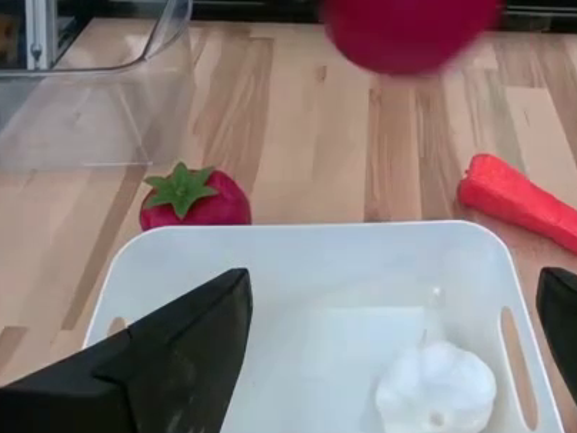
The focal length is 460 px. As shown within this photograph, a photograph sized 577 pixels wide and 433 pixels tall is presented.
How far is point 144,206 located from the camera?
0.288 meters

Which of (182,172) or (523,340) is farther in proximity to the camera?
(182,172)

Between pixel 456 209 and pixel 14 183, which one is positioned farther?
pixel 14 183

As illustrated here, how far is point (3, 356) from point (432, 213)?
294 mm

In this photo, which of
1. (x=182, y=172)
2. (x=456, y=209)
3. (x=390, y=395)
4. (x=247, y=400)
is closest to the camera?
(x=390, y=395)

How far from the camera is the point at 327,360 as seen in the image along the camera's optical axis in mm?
274

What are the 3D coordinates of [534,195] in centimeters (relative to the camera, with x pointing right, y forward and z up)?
(17.4, 30.5, 1.5)

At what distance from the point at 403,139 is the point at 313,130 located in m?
0.080

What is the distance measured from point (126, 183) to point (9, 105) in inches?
3.79

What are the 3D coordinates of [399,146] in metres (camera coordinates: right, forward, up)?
(0.096, 0.387, 0.060)

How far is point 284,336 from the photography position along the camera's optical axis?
287 mm

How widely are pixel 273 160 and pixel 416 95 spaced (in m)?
0.157

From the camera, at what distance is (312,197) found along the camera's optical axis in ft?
1.175

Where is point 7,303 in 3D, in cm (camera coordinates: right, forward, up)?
(-18.0, 32.5, -5.6)

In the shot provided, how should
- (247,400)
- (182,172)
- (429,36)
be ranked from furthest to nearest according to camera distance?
(182,172), (247,400), (429,36)

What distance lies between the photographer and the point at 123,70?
0.341 meters

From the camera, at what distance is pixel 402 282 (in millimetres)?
272

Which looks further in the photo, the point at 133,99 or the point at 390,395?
the point at 133,99

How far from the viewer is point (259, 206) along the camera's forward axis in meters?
0.358

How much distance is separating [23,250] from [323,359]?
0.229m

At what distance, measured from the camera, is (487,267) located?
9.06 inches

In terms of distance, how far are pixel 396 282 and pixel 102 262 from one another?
0.670 feet

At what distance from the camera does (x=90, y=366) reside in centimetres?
6.6
